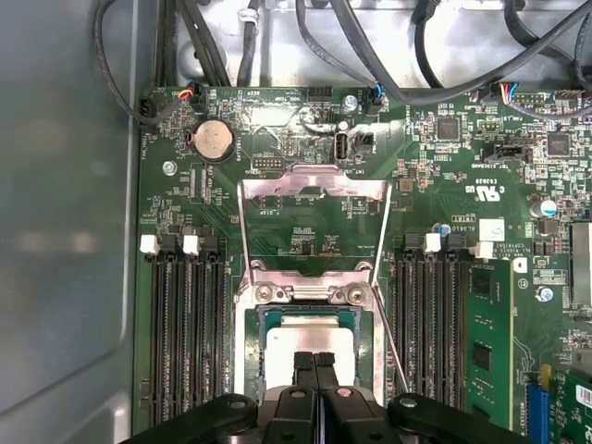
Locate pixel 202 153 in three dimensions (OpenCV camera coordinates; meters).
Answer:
(-0.047, -0.037, 0.187)

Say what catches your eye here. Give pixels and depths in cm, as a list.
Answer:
- cpu cover [313,188]: 18.8 cm
- thin locking lever [391,342]: 18.5 cm

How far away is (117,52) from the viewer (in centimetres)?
17.3

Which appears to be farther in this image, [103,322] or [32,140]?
[103,322]

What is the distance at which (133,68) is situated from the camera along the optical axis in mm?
187

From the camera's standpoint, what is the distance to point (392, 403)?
10.6 cm

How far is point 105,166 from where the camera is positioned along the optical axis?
165 mm

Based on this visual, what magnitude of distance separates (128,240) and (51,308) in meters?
0.06

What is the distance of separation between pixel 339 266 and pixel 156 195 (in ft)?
0.33

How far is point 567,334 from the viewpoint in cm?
18.6

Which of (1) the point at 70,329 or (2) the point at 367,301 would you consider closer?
(1) the point at 70,329

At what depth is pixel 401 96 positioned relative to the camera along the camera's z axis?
0.572 ft

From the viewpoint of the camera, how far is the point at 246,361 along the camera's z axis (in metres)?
0.18

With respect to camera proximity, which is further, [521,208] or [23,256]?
[521,208]

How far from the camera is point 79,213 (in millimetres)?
145

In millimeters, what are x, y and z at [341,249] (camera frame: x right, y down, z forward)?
(25, 12, 189)

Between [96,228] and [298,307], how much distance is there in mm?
100

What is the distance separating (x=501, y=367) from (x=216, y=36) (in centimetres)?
22.6
